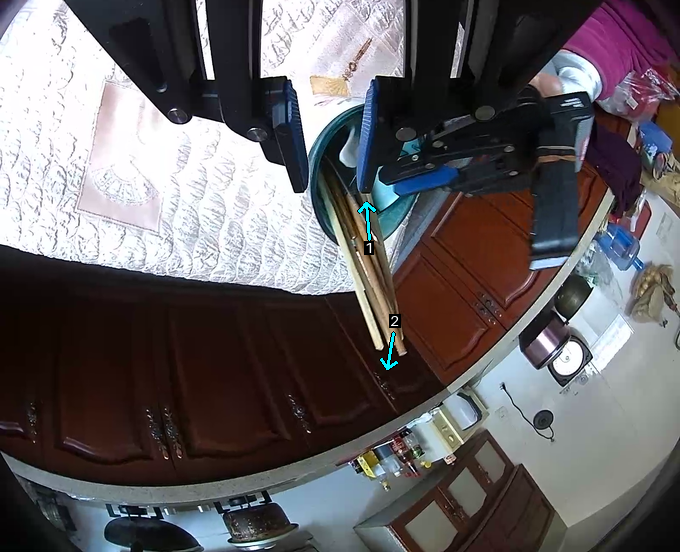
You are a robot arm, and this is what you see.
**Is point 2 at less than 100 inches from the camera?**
yes

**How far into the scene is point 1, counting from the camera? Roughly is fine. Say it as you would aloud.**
ten inches

